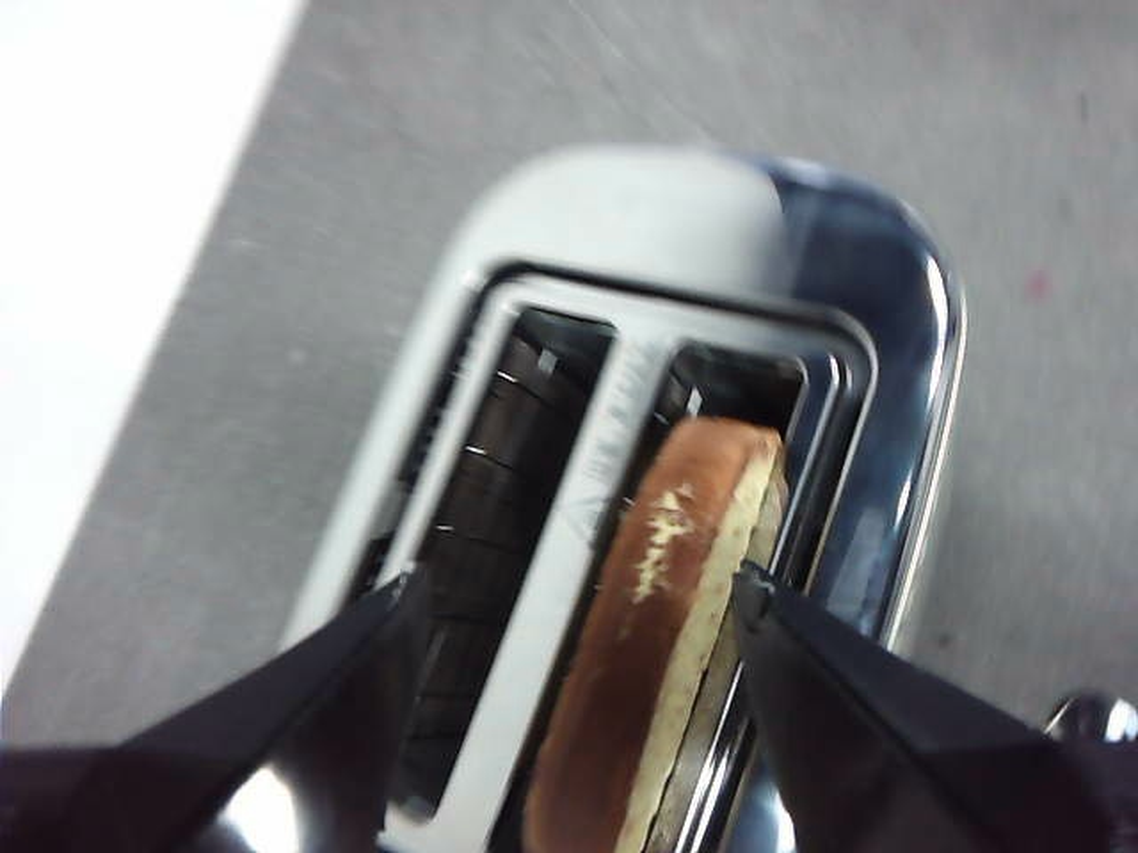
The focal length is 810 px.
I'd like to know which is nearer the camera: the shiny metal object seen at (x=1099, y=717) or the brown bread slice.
Between the shiny metal object seen at (x=1099, y=717) and the brown bread slice, the one that comes first in depth is the brown bread slice.
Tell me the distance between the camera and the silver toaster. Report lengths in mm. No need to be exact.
The silver toaster is at a depth of 233mm.
